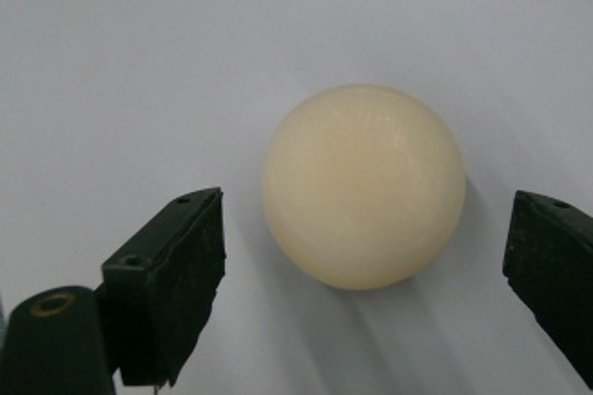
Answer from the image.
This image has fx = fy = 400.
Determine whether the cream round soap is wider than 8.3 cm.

Nope.

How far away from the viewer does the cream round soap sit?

It's 11.7 cm away.

